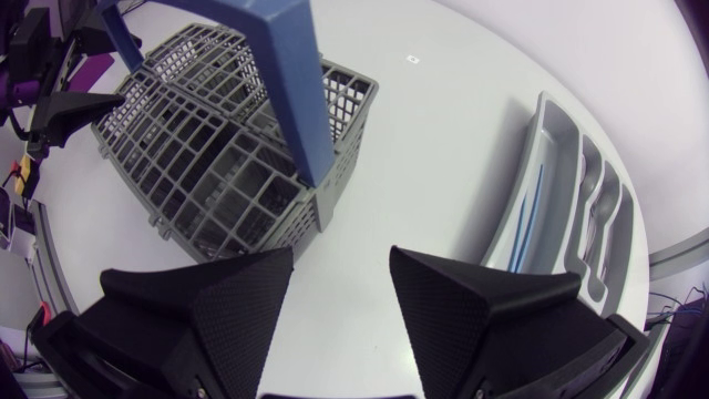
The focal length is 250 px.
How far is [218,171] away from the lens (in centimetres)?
12.5

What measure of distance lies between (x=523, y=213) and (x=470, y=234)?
8.4 centimetres

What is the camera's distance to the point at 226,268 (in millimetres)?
64

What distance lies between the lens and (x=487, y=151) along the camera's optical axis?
11.08 inches

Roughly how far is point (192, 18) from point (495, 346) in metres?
0.66

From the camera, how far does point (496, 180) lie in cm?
26.7

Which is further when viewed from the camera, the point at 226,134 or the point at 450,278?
the point at 226,134

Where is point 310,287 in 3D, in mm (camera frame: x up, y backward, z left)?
(-92, -217, 31)

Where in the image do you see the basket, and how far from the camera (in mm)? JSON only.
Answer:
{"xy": [223, 166], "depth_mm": 127}

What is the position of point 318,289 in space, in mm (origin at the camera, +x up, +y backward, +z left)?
(-94, -216, 24)

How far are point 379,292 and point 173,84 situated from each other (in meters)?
0.25

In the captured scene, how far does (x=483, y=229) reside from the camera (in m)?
0.24

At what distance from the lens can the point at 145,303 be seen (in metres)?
0.04

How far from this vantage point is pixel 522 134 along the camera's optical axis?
0.30m

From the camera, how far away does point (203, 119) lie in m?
0.14

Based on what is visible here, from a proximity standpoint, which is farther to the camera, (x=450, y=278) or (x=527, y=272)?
(x=527, y=272)

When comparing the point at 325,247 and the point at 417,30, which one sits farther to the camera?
the point at 417,30

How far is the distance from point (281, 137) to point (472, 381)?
0.14 m

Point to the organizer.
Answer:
(577, 200)
